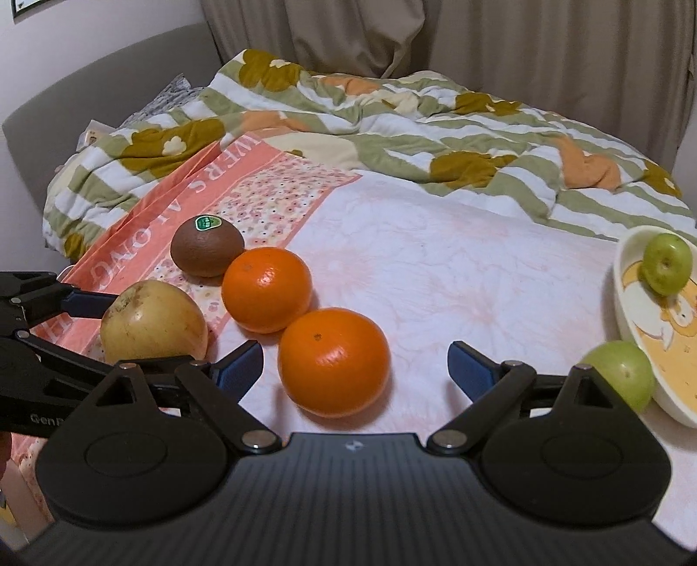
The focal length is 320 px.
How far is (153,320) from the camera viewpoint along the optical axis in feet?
0.508

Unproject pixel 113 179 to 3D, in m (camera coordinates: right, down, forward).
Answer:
(-0.663, -0.245, 0.701)

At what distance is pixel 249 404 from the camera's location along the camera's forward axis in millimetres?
175

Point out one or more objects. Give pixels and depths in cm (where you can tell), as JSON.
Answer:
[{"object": "pale pink bed cover", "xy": [435, 261], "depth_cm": 24.2}, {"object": "cream bowl", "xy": [627, 322], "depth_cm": 14.8}, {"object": "green apple", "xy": [666, 263]}]

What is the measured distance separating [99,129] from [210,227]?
101.6 centimetres

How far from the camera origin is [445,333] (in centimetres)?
20.0

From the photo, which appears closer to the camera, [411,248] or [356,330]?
[356,330]

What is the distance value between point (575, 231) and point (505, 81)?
0.885 metres

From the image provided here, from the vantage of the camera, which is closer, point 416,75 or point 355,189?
point 355,189

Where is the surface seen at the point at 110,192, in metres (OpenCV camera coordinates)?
(-0.663, -0.205, 0.696)

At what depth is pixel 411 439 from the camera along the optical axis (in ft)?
0.188

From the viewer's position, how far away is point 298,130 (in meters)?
0.828

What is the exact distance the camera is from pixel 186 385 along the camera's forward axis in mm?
76

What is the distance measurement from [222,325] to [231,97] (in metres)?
0.989

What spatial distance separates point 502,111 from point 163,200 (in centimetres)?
103.1

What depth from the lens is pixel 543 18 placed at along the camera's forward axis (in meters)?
0.773

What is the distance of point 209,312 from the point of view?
224mm

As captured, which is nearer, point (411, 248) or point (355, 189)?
point (411, 248)
